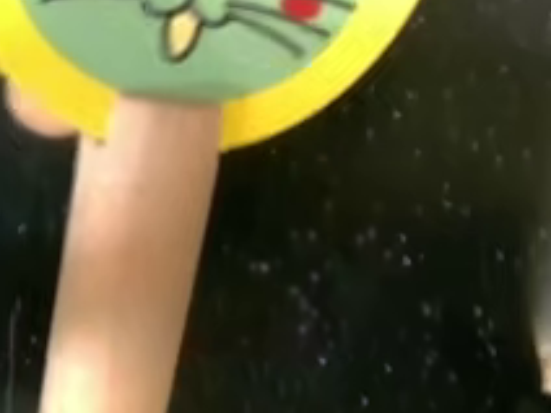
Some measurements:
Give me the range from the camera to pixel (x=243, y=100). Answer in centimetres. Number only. 8
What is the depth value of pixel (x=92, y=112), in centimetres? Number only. 8
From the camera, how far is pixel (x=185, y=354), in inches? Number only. 4
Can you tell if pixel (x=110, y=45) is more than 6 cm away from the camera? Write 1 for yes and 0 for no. 1
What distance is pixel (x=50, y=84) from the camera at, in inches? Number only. 3
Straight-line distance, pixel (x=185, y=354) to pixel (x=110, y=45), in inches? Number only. 2
